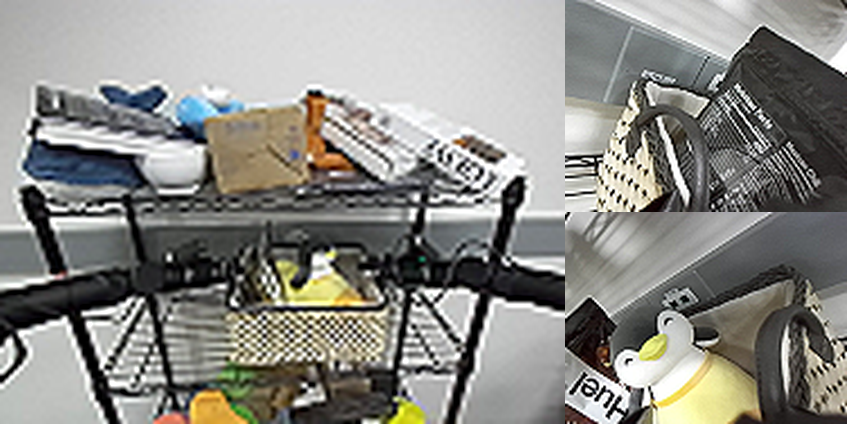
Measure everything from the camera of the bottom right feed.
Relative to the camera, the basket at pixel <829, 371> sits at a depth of 21.0 cm.
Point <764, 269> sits 31.3 cm from the camera.
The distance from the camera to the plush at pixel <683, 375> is 22.9 cm.
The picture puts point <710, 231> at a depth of 33.1 cm.
